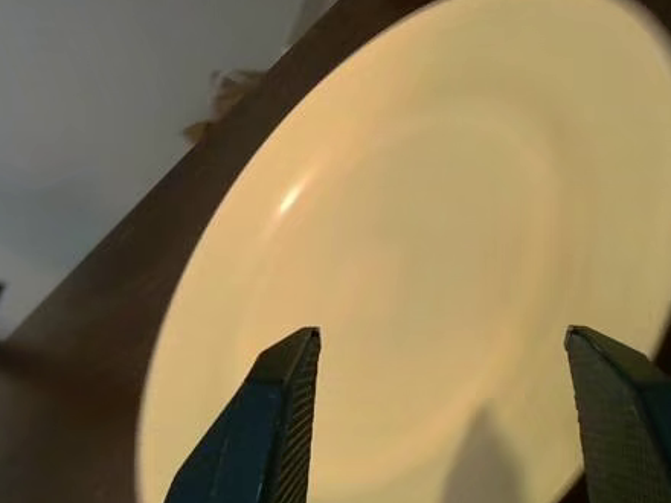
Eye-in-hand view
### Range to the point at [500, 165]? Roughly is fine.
184 mm

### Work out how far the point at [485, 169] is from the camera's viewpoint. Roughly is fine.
189 mm

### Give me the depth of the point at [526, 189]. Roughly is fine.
171 mm

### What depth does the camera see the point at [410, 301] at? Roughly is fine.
186 mm

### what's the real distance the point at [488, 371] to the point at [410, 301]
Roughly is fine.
42 mm

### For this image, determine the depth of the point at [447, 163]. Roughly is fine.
205 mm

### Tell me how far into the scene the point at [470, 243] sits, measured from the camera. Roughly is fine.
179 mm

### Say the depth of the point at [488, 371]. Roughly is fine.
150 mm

